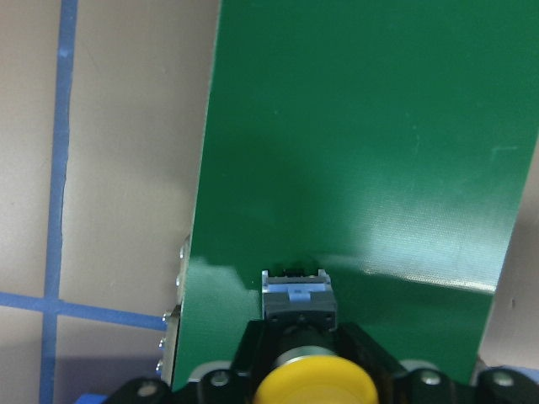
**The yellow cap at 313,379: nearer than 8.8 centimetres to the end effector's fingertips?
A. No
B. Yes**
B.

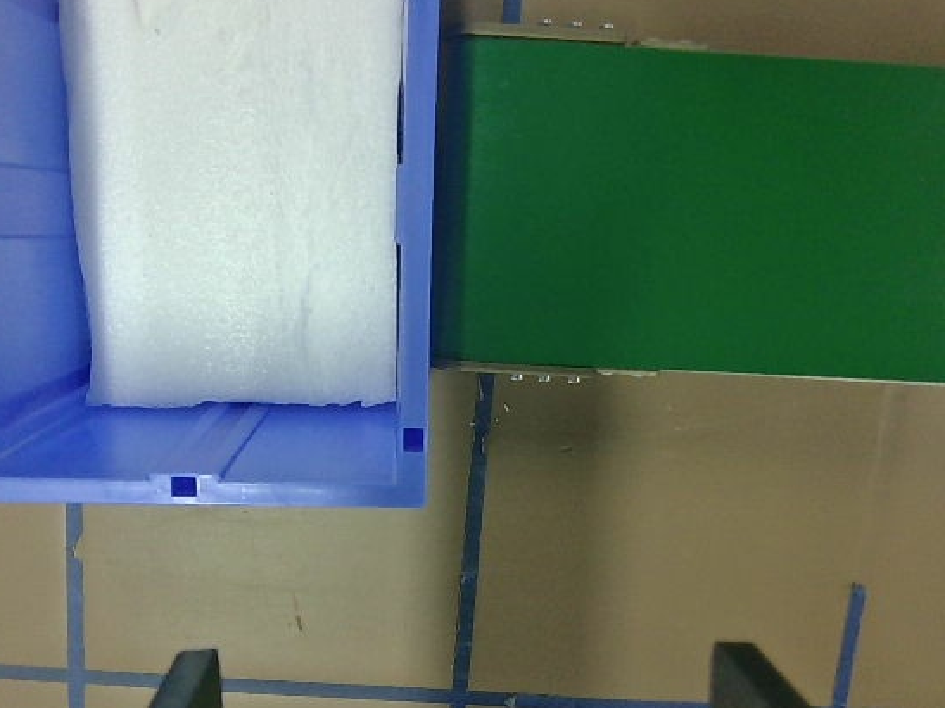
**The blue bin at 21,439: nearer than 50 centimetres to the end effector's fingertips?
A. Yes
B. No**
A.

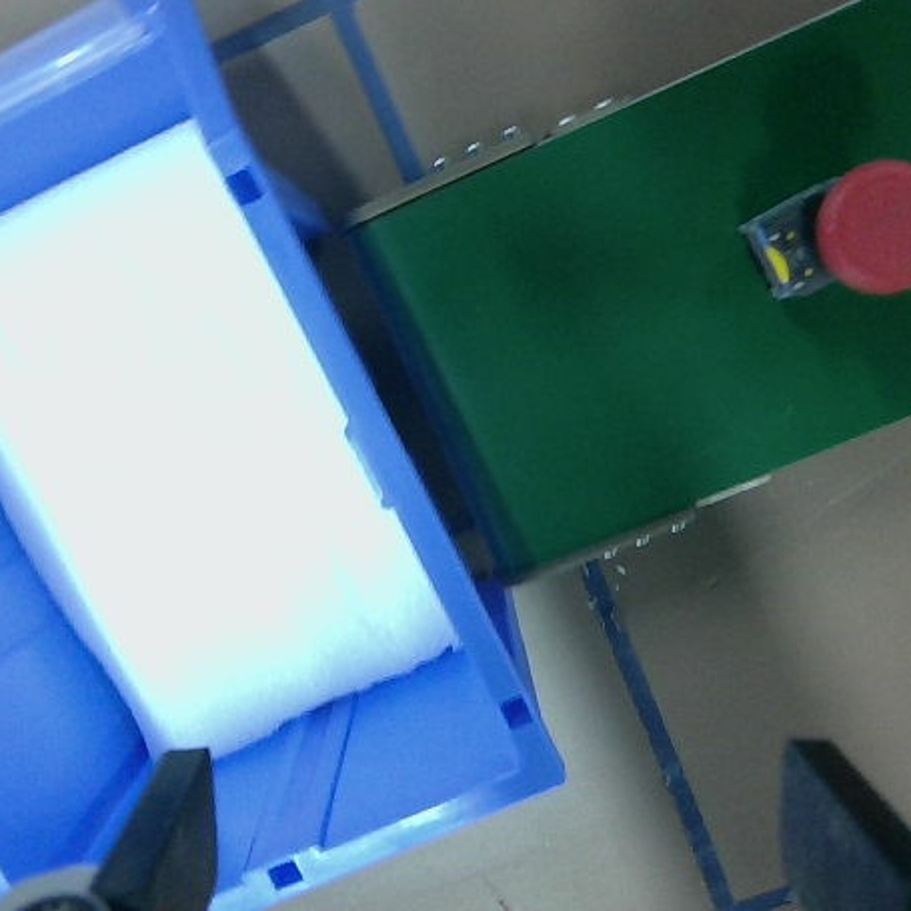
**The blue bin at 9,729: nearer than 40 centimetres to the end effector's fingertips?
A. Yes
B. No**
A.

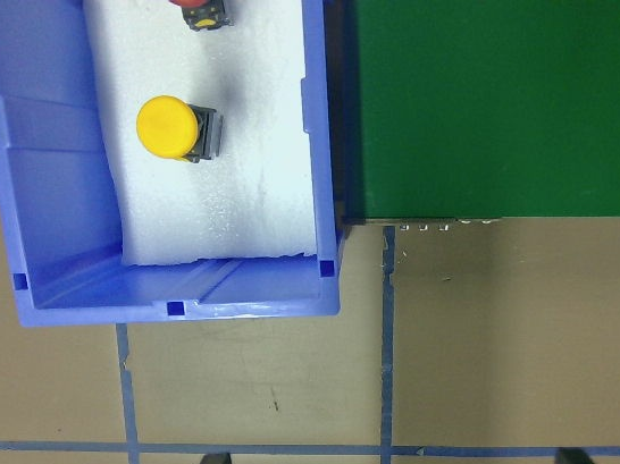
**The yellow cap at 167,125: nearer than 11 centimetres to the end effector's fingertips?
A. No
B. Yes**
A.

